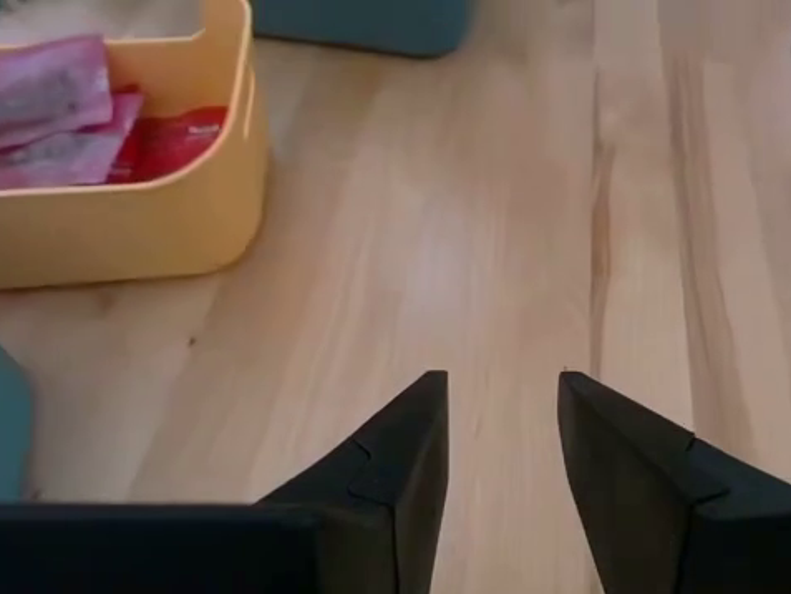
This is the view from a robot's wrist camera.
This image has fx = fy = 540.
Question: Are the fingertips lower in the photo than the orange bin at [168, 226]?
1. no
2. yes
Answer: 2

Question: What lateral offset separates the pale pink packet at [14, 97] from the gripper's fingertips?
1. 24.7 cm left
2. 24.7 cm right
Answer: 1

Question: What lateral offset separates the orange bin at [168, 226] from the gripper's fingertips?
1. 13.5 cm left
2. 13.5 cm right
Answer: 1

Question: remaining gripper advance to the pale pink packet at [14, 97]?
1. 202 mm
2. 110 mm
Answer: 1

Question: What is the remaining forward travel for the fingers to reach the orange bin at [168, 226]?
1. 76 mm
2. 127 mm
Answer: 2

